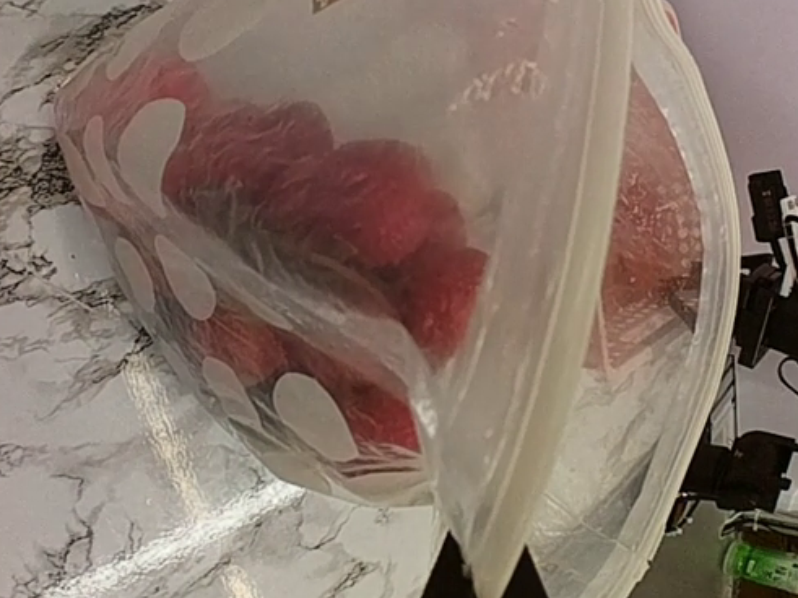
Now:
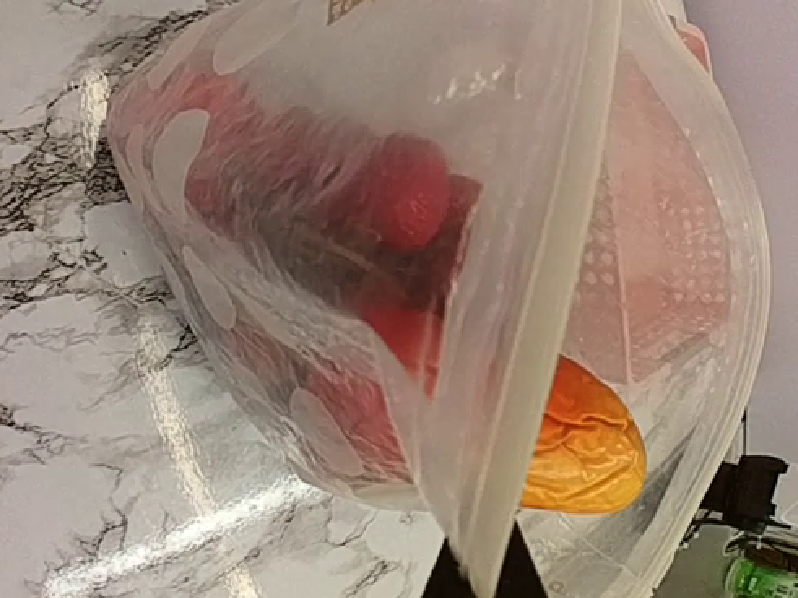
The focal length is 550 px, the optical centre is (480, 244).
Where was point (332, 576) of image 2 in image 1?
[308, 580]
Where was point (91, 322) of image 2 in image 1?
[44, 329]
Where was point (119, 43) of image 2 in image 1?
[61, 42]
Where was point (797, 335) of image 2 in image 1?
hidden
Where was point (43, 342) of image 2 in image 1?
out of view
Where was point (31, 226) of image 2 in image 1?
out of view
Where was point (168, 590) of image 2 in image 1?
out of view
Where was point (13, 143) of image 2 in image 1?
out of view
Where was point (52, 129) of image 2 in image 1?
out of view
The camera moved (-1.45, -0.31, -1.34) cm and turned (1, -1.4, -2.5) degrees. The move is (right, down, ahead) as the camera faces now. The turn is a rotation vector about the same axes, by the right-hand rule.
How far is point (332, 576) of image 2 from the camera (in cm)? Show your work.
Same point in image 1: (308, 580)
Lens distortion: too large to triangulate
Estimated depth ≈ 29.7 cm
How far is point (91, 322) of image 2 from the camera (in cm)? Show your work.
Same point in image 1: (44, 329)
Lens distortion: too large to triangulate
Estimated depth ≈ 21.7 cm
